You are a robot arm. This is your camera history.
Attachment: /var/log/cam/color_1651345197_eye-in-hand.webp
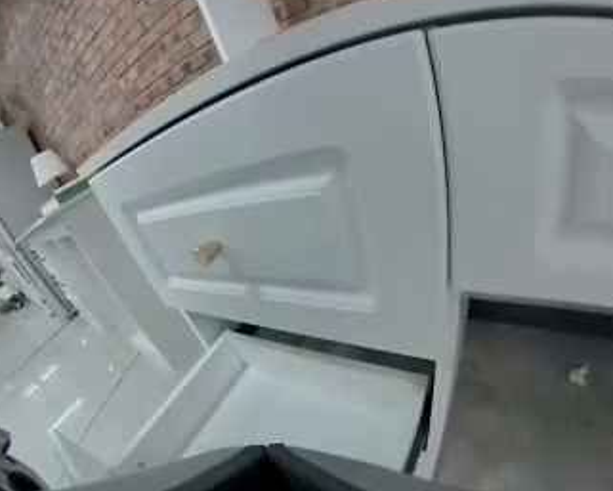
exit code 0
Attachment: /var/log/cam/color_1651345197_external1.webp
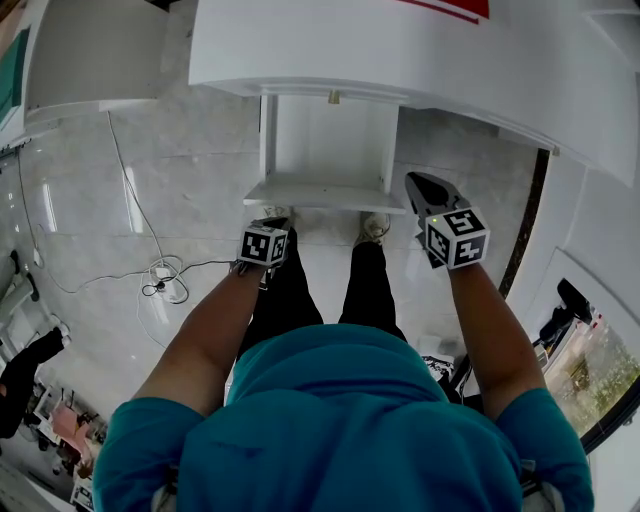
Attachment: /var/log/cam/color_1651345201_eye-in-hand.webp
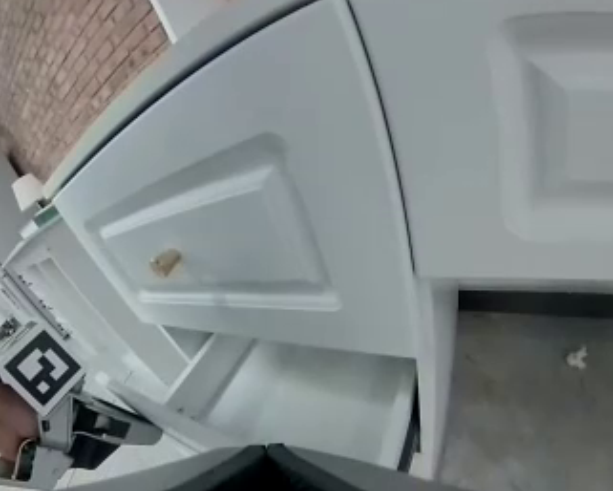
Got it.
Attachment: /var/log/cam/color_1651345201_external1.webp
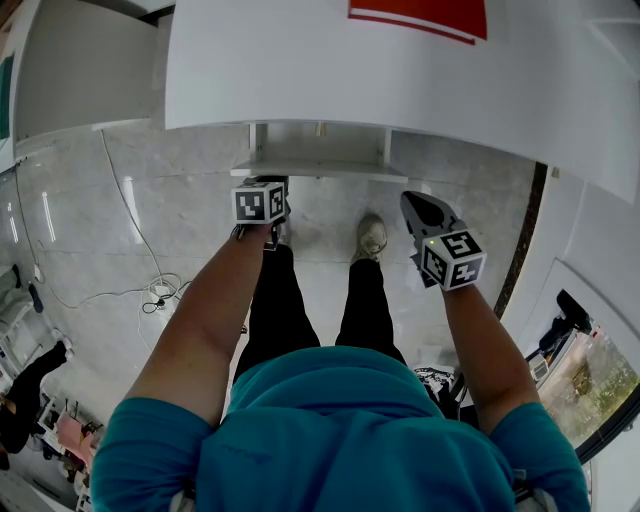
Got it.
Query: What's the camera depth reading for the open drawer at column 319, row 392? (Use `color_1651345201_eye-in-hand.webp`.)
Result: 0.402 m
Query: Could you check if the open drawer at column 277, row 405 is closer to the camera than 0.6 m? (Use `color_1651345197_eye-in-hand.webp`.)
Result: Yes
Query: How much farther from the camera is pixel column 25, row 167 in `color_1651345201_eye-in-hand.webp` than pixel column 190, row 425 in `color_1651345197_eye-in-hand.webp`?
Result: 1.189 m
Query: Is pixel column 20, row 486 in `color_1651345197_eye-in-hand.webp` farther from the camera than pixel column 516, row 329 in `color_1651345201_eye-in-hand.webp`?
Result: No
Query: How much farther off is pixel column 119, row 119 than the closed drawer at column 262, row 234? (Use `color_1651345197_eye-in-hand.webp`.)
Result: 0.962 m
